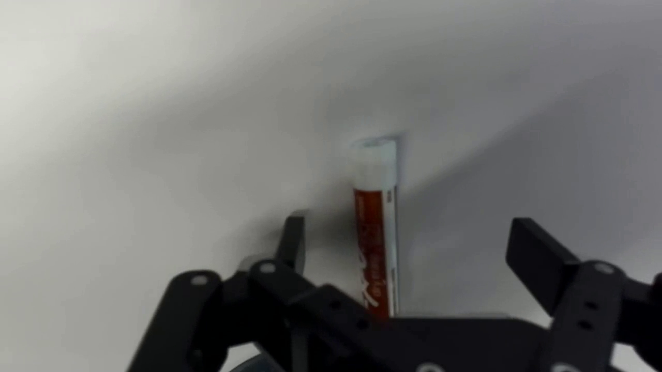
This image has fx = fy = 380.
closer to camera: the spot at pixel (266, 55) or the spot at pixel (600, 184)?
The spot at pixel (266, 55).
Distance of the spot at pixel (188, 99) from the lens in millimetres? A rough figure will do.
137mm.
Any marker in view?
Yes.
